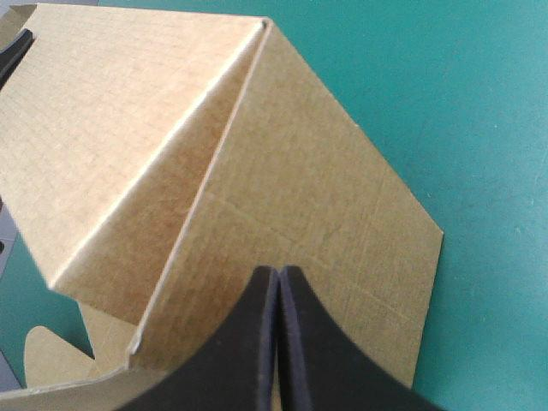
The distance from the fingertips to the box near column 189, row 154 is five centimetres.
